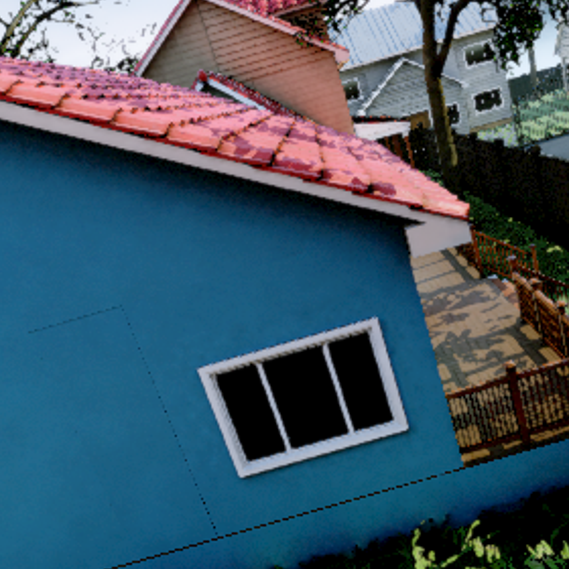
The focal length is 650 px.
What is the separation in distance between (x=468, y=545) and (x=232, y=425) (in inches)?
121

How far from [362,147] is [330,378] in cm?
608

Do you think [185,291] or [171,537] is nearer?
[185,291]

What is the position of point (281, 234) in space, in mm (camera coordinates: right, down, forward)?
(4, -501, 6718)

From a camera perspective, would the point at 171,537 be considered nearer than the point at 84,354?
No

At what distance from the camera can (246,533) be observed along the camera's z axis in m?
7.71

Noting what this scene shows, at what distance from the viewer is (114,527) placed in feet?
25.4

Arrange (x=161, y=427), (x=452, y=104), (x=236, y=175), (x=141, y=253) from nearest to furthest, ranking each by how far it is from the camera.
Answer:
(x=236, y=175), (x=141, y=253), (x=161, y=427), (x=452, y=104)

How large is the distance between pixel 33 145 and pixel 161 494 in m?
3.99

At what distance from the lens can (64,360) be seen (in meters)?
7.19

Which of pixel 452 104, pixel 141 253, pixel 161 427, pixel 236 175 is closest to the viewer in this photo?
pixel 236 175

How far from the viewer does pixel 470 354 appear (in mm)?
10105

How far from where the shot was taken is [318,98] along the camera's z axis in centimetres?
2360

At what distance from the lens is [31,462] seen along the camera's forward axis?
7542mm

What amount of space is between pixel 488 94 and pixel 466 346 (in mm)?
36162

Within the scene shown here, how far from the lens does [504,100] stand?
138ft

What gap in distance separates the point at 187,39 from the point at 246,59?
2.08 metres

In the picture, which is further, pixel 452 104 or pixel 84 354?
pixel 452 104

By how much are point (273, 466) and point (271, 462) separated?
0.18ft

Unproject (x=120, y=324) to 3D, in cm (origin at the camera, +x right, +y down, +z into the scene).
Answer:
(-166, 42, 706)

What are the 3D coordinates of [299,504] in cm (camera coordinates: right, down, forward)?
(21, 259, 759)

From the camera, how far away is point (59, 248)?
686 centimetres

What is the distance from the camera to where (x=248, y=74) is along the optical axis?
23486 mm
